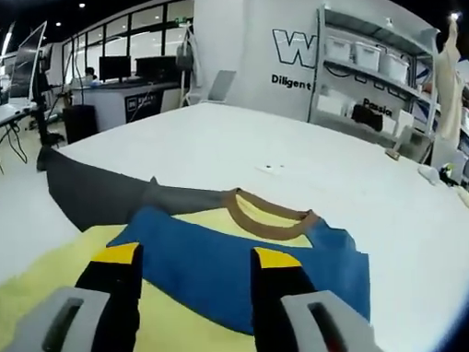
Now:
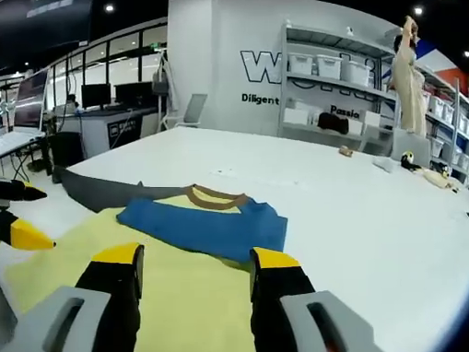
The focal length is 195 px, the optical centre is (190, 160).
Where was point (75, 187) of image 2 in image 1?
[61, 180]
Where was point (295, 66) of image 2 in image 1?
[332, 51]
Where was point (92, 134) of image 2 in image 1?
[108, 107]
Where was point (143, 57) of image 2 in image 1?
[167, 31]
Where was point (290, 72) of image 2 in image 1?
[327, 56]
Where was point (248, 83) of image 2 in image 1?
[279, 64]
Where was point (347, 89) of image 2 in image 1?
[382, 83]
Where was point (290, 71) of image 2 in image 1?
[327, 55]
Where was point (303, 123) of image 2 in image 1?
[337, 114]
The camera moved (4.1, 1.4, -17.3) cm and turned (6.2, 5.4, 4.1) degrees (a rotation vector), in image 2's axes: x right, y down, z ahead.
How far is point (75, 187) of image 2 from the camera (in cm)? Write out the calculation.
In image 1: (61, 180)
Lens distortion: too large to triangulate
Depth ~ 44.8 cm
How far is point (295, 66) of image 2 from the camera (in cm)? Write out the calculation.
In image 1: (332, 51)
Lens distortion: too large to triangulate
Depth ~ 168.4 cm
